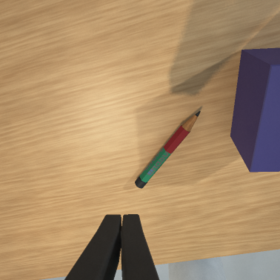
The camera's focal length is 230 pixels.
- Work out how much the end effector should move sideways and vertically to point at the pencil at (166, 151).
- right 0.034 m, then up 0.024 m
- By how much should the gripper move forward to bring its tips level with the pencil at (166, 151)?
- ~0.092 m
